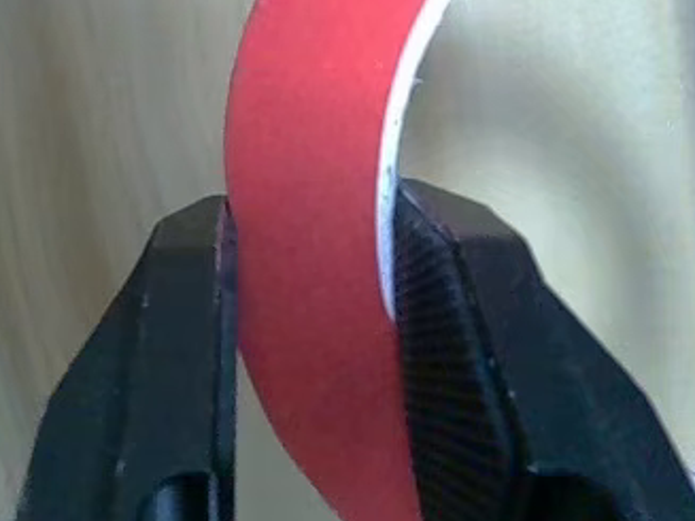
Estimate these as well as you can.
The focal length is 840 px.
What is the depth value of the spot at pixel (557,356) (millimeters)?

69 millimeters

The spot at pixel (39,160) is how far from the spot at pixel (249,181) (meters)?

0.057 meters

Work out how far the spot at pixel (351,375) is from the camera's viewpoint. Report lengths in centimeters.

9.1 centimeters

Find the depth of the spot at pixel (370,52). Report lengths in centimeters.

8.9 centimeters

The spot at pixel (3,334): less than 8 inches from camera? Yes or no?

yes

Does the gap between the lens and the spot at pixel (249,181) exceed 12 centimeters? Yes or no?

no

